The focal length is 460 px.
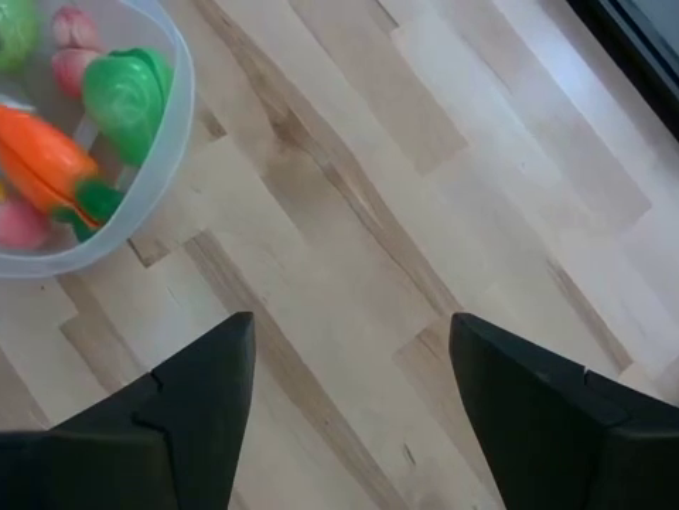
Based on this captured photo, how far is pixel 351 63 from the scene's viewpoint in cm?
32.0

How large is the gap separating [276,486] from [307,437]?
0.032 m

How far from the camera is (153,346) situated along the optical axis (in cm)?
26.8

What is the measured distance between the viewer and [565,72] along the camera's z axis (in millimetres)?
347

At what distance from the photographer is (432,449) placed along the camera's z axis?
0.927ft

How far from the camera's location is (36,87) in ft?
0.905

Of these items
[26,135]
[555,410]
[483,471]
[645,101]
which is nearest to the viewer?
[555,410]

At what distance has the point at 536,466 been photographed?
0.076m

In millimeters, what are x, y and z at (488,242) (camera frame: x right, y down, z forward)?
(99, -8, 313)

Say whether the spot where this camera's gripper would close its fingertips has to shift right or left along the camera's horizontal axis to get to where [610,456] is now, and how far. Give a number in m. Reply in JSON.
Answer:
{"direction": "right", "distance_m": 0.029}

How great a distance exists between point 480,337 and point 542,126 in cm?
29.0

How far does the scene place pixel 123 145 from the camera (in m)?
0.248

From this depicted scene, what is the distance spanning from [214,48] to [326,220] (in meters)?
0.138

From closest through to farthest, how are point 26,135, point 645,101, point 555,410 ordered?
point 555,410 → point 26,135 → point 645,101

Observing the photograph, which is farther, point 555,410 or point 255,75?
point 255,75

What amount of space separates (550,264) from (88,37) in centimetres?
33.0

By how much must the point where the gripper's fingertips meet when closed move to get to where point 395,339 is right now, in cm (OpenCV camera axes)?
(2.8, 3.4, 18.2)

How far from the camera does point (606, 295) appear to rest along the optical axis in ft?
1.050

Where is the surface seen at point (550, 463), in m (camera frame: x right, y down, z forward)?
(0.033, 0.032, 0.072)

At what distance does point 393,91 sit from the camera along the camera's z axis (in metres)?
0.322

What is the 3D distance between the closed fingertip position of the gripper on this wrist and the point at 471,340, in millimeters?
24

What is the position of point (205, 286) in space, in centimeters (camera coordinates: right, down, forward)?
(-8.1, 1.9, 27.9)

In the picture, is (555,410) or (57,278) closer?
(555,410)

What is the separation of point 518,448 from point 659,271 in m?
0.316

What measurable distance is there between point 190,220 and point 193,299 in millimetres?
49

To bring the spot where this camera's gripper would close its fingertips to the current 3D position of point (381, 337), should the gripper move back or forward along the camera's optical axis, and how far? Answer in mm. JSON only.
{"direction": "forward", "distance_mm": 181}
